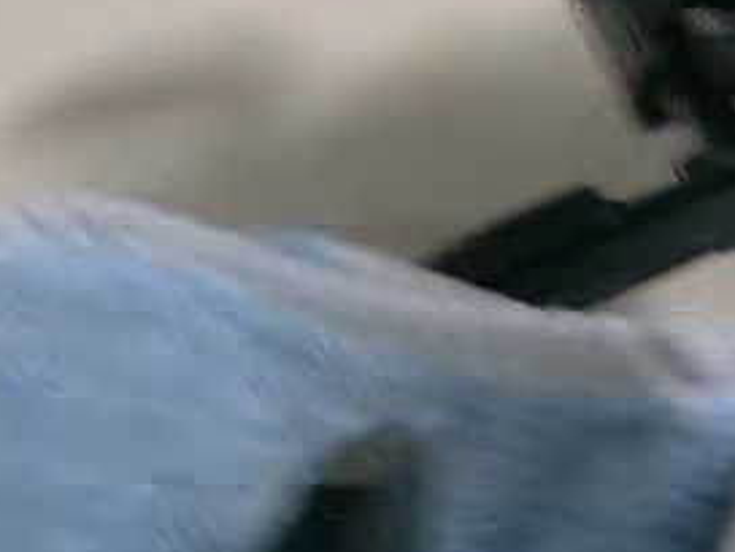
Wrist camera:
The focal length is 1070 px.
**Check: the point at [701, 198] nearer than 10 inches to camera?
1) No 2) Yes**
2

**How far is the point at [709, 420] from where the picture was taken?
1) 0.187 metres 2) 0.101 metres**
2

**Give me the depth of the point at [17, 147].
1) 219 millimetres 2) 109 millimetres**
1

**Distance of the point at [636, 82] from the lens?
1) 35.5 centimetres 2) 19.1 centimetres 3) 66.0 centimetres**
2

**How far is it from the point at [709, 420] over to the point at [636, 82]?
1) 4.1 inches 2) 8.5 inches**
1

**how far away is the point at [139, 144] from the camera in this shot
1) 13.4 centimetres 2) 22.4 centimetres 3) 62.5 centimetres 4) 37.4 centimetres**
2

